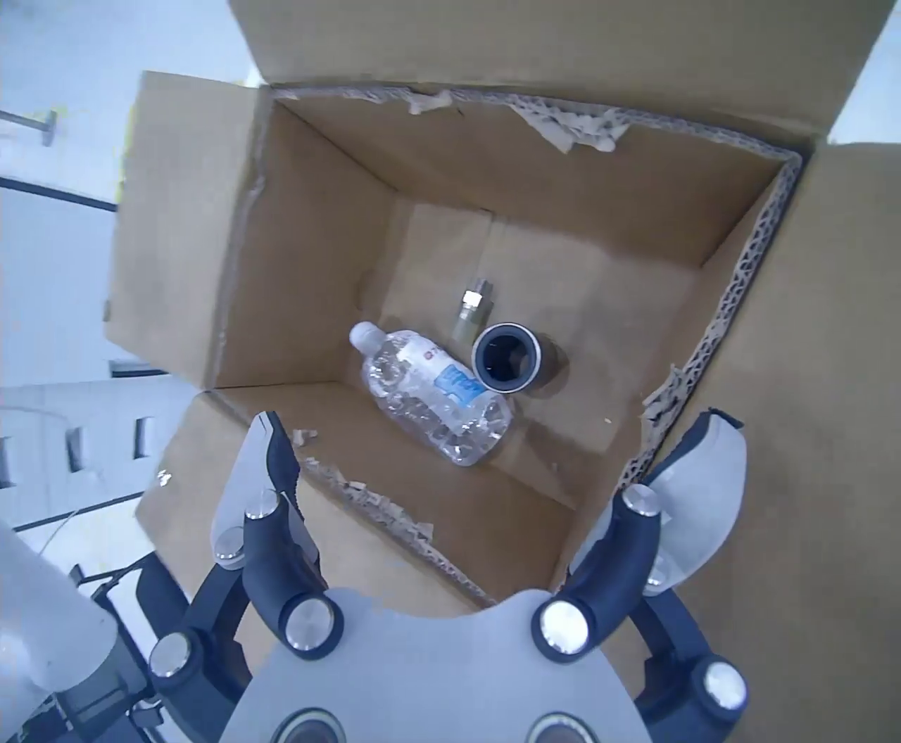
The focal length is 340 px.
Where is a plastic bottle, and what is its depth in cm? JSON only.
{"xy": [420, 388], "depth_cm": 31.8}
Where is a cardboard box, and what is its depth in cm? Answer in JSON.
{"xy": [292, 212], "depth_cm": 27.5}
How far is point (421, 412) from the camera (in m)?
0.318
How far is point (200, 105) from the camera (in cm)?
24.2
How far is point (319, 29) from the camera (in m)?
0.160
